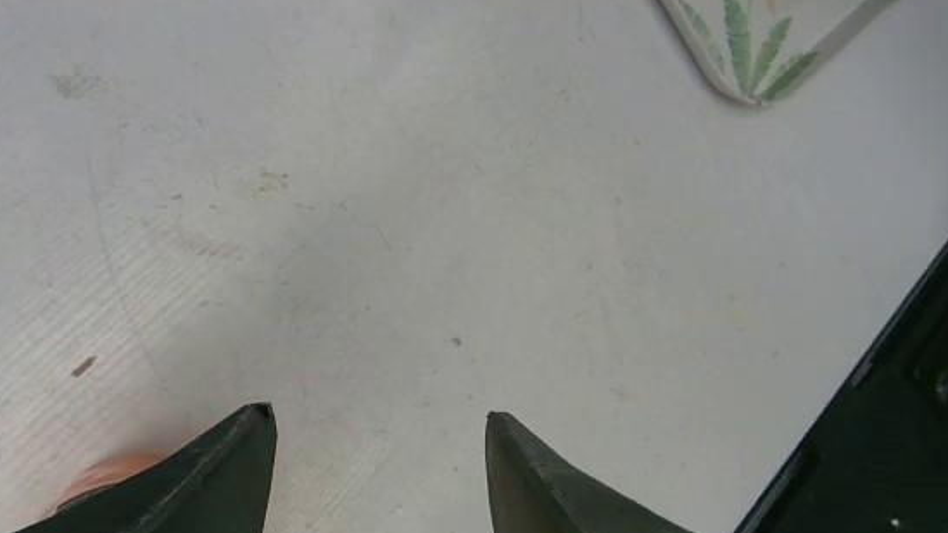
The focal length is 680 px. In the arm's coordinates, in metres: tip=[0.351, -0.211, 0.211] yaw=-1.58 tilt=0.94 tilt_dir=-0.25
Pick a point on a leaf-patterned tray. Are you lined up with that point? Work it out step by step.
Leaf-patterned tray: pixel (765, 0)
Spot straight below the gripper: (272, 386)
Offset right in the picture ≈ 0.304 m
Offset up in the picture ≈ 0.240 m
Picture right, in the arm's axes = (cos(yaw), sin(yaw)) = (cos(-1.58), sin(-1.58)) = (-0.009, -1.000)
Picture up, in the arm's axes = (-sin(yaw), cos(yaw)) = (1.000, -0.009)
Move = offset right * picture right + offset up * picture up = 0.304 * (-0.009, -1.000) + 0.240 * (1.000, -0.009) = (0.237, -0.306) m
Goal = tip + move = (0.351, -0.211) + (0.237, -0.306) = (0.588, -0.517) m
Length of the move = sqrt(0.237^2 + (-0.306)^2) = 0.387 m
Lined up (within 0.02 m)? 0.387 >= 0.02, so no
